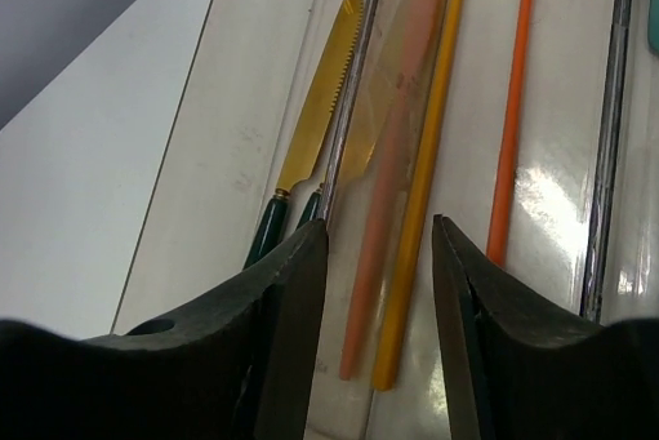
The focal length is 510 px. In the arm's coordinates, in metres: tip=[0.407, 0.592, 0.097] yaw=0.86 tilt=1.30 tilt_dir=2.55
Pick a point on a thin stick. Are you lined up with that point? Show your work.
Thin stick: at (387, 361)
Going straight down, the gripper lands at: (442, 263)
Offset right in the image ≈ -0.021 m
Offset up in the image ≈ -0.035 m
Image right, in the arm's axes = (cos(yaw), sin(yaw)) = (cos(0.86), sin(0.86)) = (0.652, 0.758)
Image up, in the arm's axes = (-sin(yaw), cos(yaw)) = (-0.758, 0.652)
Move = offset right × image right + offset up × image up = -0.021 × (0.652, 0.758) + (-0.035) × (-0.758, 0.652) = (0.013, -0.039) m
Target = tip + move = (0.407, 0.592) + (0.013, -0.039) = (0.420, 0.553) m
Length of the move = √(0.013² + (-0.039)²) = 0.041 m
Lined up (within 0.02 m)? 0.041 ≥ 0.02, so no
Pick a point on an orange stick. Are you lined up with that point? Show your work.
Orange stick: at (507, 161)
Going straight down, the gripper lands at: (442, 263)
Offset right in the image ≈ 0.031 m
Offset up in the image ≈ 0.035 m
Image right, in the arm's axes = (cos(yaw), sin(yaw)) = (cos(0.86), sin(0.86)) = (0.652, 0.758)
Image up, in the arm's axes = (-sin(yaw), cos(yaw)) = (-0.758, 0.652)
Move = offset right × image right + offset up × image up = 0.031 × (0.652, 0.758) + 0.035 × (-0.758, 0.652) = (-0.006, 0.046) m
Target = tip + move = (0.407, 0.592) + (-0.006, 0.046) = (0.401, 0.638) m
Length of the move = √((-0.006)² + 0.046²) = 0.046 m
Lined up (within 0.02 m)? 0.046 ≥ 0.02, so no
